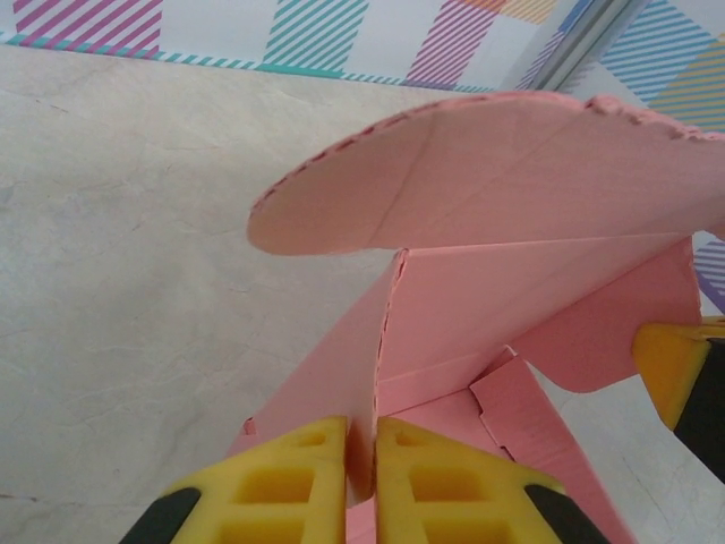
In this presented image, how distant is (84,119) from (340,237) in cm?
25.3

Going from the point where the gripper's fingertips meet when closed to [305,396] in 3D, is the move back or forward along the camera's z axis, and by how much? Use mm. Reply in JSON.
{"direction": "forward", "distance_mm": 21}

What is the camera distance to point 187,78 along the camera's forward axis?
1.043 ft

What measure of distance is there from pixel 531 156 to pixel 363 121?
0.34 m

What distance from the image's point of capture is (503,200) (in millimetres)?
78

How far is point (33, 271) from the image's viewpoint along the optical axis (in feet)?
0.64

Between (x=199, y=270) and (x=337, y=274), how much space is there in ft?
0.26

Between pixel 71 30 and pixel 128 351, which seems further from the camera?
pixel 71 30

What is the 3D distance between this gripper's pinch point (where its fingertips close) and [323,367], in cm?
2.1

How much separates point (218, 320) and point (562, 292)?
0.15 metres

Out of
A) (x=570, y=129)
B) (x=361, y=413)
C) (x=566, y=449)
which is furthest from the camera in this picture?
(x=566, y=449)

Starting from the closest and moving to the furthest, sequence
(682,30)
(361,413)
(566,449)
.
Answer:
(361,413), (566,449), (682,30)

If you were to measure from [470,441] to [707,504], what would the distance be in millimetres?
187

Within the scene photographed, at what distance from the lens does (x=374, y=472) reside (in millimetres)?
80

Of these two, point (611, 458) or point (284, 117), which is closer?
point (611, 458)

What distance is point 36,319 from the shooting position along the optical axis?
183mm

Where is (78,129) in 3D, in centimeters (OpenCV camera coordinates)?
(-15.8, -8.2, 25.0)

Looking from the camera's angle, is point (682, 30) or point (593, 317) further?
point (682, 30)

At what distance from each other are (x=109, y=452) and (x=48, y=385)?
0.04m

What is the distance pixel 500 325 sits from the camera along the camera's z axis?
0.17m

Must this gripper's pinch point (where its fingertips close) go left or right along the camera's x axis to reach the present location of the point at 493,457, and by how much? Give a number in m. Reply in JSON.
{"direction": "right", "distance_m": 0.021}

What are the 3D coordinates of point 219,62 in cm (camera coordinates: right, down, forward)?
(-11.4, -17.6, 36.9)

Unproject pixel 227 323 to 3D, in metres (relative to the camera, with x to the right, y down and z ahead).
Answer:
(-0.063, 0.025, 0.219)

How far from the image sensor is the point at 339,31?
1.311 feet

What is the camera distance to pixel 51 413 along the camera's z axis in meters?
0.17

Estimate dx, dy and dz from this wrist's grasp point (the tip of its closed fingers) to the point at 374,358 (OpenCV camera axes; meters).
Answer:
(0.003, -0.019, -0.006)

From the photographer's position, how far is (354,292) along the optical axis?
0.27m
